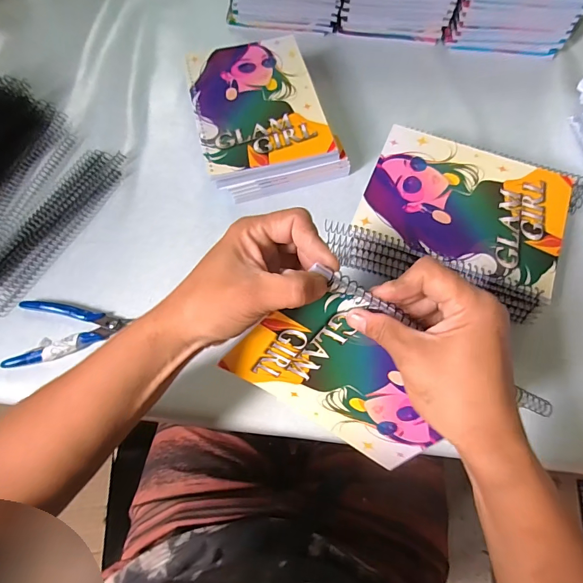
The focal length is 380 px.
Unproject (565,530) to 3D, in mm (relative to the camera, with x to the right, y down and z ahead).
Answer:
(155, 135, 213)

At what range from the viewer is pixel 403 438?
1.111 feet

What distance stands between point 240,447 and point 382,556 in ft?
0.692

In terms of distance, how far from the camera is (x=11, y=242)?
0.446m

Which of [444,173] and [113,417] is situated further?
[444,173]

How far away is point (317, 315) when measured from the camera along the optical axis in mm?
260

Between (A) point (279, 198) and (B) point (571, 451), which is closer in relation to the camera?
(B) point (571, 451)

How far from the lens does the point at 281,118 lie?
0.446 meters

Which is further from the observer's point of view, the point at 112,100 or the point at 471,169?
the point at 112,100

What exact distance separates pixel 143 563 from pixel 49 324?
270 mm

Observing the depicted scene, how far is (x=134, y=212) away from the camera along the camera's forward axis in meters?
0.457

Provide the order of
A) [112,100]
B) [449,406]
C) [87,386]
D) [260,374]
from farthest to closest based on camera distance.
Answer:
[112,100], [260,374], [87,386], [449,406]

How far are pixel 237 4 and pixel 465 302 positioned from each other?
0.573 m

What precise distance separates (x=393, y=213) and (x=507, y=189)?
0.125 m

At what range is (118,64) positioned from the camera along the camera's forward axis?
0.560 m

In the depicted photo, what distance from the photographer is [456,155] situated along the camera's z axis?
40.9 cm

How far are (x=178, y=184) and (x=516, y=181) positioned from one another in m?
0.383

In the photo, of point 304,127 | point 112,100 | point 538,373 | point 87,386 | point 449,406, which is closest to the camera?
point 449,406

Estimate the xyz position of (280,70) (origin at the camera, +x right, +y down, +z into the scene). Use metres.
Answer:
(-0.013, -0.274, 0.474)

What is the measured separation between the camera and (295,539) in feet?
1.288

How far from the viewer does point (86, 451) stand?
25.5 cm

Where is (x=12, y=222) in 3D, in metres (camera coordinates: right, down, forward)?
(-0.328, -0.081, 0.457)

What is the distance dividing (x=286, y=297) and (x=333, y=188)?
0.977 feet
